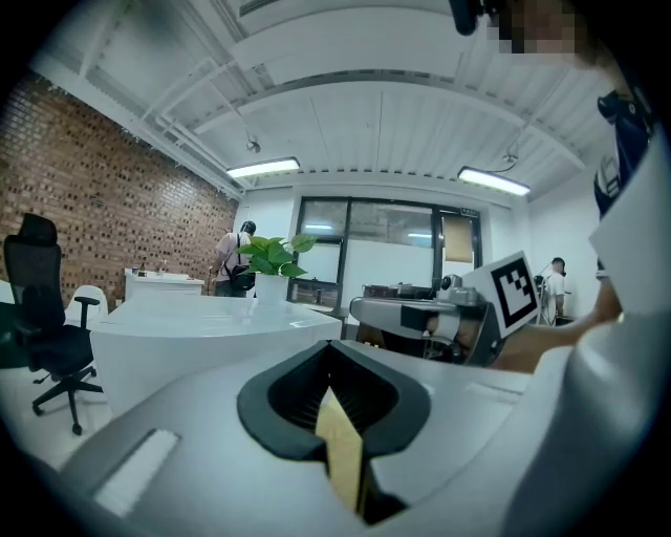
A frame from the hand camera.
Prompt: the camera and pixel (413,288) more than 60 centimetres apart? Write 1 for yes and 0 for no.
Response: 1

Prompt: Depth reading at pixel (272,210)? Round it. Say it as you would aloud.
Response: two hundred eighty-two centimetres

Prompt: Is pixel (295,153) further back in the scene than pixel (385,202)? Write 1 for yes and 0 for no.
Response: 0

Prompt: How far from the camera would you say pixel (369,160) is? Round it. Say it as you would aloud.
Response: two hundred fifteen centimetres

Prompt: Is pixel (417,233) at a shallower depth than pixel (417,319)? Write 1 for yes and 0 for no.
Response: 0

